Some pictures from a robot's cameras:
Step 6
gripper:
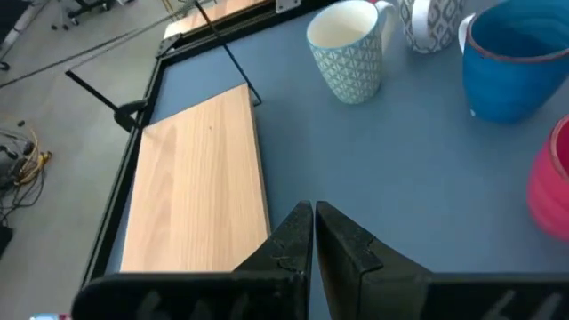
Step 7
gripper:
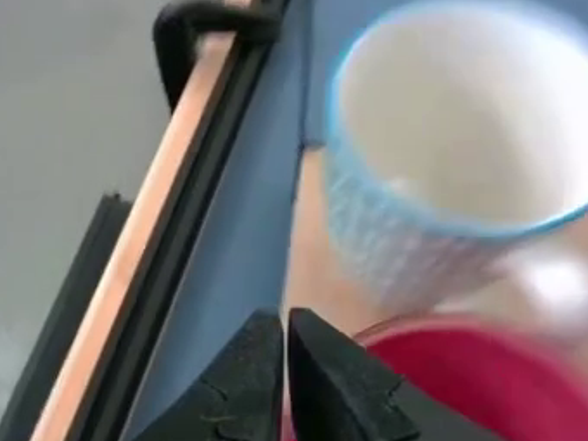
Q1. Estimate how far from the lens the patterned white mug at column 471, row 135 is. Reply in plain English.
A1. It's about 5.9 inches away.

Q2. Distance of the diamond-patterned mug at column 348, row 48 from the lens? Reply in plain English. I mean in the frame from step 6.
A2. The camera is 12.1 inches from the diamond-patterned mug at column 348, row 48.

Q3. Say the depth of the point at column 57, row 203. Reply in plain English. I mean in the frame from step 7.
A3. 46.1 inches from the camera.

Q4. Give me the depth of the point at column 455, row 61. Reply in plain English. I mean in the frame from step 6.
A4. Depth: 14.5 inches.

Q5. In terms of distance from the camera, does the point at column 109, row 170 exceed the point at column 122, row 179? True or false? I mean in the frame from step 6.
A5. true

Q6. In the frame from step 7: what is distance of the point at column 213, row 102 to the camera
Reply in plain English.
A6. The point at column 213, row 102 sits about 12.2 inches away.

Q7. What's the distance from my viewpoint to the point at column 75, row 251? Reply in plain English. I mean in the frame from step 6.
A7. 64.9 inches from the camera.

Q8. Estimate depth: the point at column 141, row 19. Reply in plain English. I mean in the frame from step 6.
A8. Roughly 120.1 inches from the viewpoint.

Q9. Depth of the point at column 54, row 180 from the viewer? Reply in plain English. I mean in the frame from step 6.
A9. That's 83.0 inches.

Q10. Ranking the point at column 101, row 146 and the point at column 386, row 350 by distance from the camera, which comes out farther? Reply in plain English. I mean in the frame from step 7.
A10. The point at column 101, row 146 is further.

